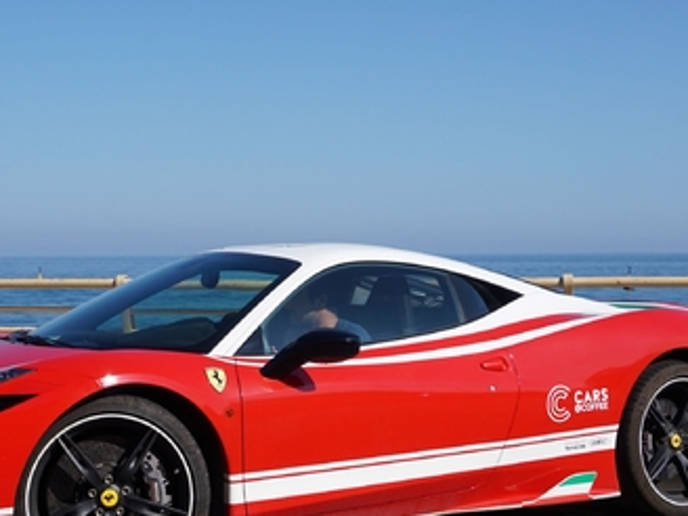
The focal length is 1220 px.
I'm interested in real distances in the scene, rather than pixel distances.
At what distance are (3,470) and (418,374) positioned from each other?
6.06 ft

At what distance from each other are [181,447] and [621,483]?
7.76ft

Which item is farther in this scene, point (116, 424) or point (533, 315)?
point (533, 315)

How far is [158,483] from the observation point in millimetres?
4566

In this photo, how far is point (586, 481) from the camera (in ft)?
18.9

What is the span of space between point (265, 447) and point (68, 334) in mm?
1065

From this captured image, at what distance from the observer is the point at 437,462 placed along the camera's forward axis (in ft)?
17.3

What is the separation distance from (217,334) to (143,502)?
31.0 inches

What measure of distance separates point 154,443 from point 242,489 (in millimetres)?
405

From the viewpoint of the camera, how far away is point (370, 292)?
549cm

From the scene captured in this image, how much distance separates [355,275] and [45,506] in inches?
70.0

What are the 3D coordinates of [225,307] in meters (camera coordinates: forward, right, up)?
(5.20, -0.51, -0.21)

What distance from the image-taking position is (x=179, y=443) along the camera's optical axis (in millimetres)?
4564

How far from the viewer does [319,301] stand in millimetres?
5303

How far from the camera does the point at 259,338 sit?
501 cm

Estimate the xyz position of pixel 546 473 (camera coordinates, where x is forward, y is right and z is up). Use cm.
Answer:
(563, 91, -97)

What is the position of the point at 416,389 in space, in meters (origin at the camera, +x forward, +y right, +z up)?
(5.21, 0.30, -0.55)

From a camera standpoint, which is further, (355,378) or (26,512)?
(355,378)

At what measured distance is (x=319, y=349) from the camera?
4.77 meters

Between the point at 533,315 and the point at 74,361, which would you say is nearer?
the point at 74,361

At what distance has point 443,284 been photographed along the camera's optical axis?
18.8 ft
